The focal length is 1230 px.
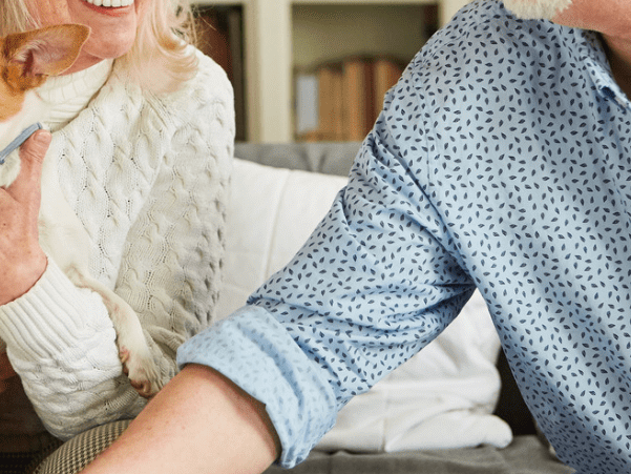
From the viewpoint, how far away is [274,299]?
1.07 m

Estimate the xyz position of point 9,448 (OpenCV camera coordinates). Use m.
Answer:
(-0.31, 0.21, 1.27)

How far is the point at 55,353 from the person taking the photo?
1.09 meters

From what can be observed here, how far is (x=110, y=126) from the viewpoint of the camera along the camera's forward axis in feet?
4.05

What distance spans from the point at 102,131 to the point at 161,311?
0.19 meters

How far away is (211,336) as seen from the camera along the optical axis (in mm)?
989

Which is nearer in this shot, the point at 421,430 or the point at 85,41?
the point at 85,41

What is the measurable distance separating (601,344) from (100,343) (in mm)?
456

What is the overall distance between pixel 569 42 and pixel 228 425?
47 cm

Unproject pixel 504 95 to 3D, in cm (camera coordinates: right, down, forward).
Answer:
(18, -13, 115)

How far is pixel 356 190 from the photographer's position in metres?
1.13

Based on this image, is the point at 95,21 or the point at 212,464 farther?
the point at 95,21

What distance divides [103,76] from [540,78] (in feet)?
1.42

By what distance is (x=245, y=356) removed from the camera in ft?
3.22

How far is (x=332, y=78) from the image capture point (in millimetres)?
3132

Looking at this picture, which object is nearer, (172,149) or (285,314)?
(285,314)

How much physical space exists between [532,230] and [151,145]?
0.40 meters

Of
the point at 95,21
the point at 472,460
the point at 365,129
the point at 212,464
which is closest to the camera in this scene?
the point at 212,464

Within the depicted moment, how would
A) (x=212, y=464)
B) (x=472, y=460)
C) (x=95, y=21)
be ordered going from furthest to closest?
(x=472, y=460)
(x=95, y=21)
(x=212, y=464)

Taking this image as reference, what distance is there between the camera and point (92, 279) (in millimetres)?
1157

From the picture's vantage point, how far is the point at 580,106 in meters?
1.13

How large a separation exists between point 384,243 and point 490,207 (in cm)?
11

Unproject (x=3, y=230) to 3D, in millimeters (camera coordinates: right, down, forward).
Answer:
(-261, -6, 1033)
